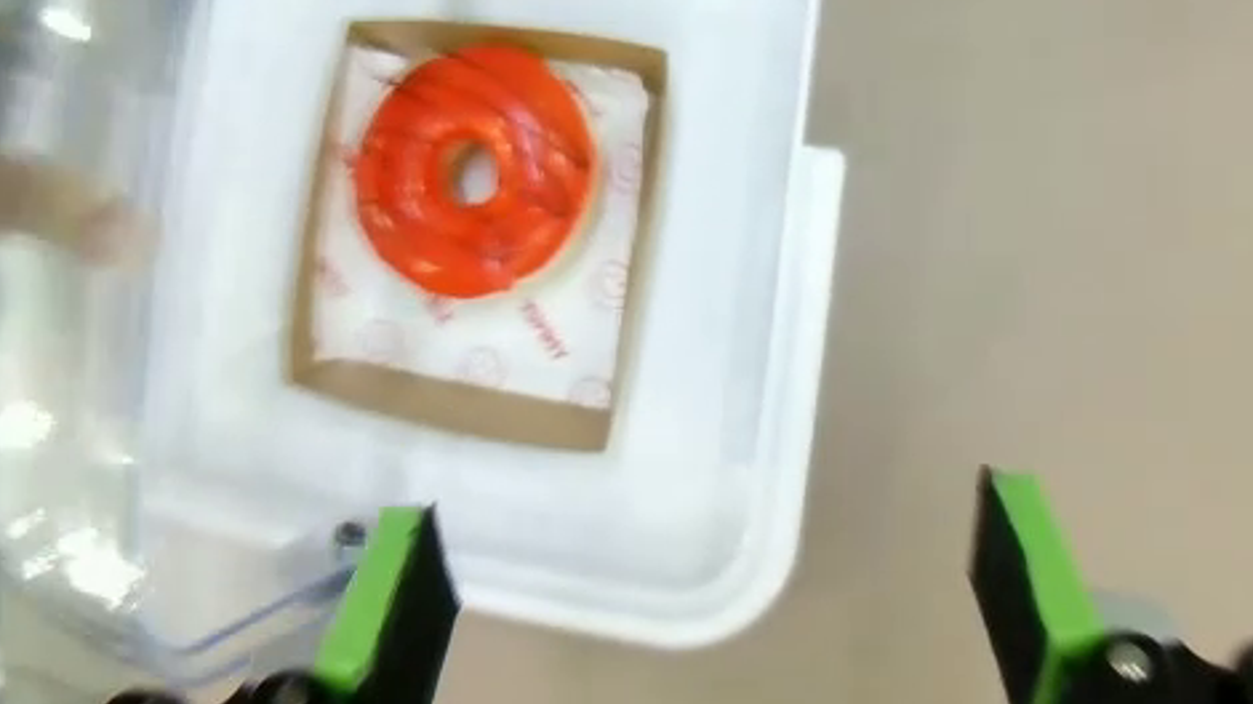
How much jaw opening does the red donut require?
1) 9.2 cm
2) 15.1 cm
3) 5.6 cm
1
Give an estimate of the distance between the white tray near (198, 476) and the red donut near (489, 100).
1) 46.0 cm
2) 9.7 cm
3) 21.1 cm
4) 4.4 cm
3
